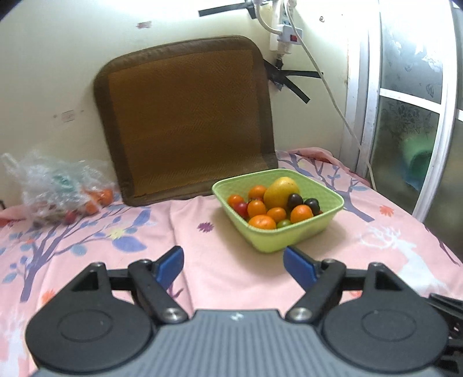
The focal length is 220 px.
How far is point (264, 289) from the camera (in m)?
0.237
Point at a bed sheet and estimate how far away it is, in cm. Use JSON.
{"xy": [224, 274], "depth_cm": 25.8}
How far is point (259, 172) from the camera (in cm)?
40.9
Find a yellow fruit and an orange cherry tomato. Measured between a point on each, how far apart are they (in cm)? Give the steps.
Yellow fruit: pixel (277, 194), depth ≈ 33.2 cm
Orange cherry tomato: pixel (256, 207), depth ≈ 32.7 cm
Gap across the image ≈ 3.9 cm
Depth gap = 33.2 - 32.7 = 0.5 cm
Total distance = sqrt(gap across the image^2 + depth gap^2) = sqrt(3.9^2 + 0.5^2) = 3.9 cm
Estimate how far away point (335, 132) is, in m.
0.595
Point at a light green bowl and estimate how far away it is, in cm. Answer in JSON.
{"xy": [267, 241], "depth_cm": 26.4}
